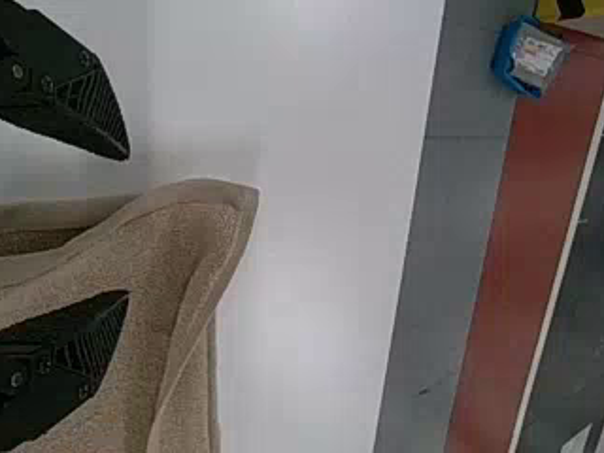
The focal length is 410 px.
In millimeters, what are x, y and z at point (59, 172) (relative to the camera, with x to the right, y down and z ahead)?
(-126, -28, 203)

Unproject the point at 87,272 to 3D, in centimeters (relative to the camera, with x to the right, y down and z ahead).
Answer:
(-11.5, 2.5, 21.1)

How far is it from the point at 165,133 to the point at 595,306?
3.791 meters

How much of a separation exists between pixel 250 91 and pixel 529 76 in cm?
176.7

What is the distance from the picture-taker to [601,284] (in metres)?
3.122

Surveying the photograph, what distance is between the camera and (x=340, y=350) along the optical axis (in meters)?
0.364

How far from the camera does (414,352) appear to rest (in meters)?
1.908

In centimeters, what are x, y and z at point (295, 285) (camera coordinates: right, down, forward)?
(-0.6, 4.6, 31.5)

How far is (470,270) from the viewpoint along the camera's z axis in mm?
2008

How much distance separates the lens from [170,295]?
0.790 ft

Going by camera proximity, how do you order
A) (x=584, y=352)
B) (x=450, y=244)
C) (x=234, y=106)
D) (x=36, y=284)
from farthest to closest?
1. (x=584, y=352)
2. (x=450, y=244)
3. (x=234, y=106)
4. (x=36, y=284)

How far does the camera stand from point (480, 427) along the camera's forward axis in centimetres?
259.5

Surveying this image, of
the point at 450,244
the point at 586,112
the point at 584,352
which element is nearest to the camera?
the point at 450,244

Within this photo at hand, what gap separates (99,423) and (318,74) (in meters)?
0.261

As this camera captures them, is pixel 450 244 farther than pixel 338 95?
Yes

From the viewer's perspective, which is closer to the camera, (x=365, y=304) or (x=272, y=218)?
(x=272, y=218)

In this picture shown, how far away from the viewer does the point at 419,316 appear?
1.855 m

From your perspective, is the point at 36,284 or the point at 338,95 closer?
the point at 36,284

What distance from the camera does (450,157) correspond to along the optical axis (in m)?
1.670

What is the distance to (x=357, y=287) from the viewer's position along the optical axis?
35.3 centimetres

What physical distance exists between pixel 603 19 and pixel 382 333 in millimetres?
2073

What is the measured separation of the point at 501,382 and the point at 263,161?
2.805 meters

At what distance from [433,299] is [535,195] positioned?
833mm
